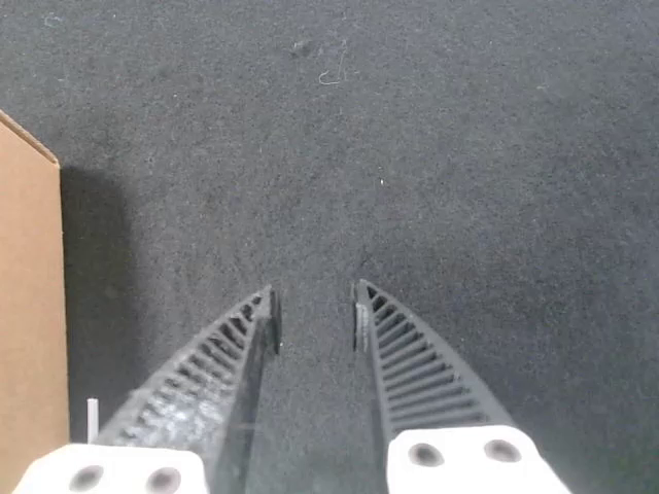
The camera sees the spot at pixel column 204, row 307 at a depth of 20.7 cm.
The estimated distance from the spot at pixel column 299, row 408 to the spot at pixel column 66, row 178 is 15.8 cm.
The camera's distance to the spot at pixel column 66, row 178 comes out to 23.1 cm.
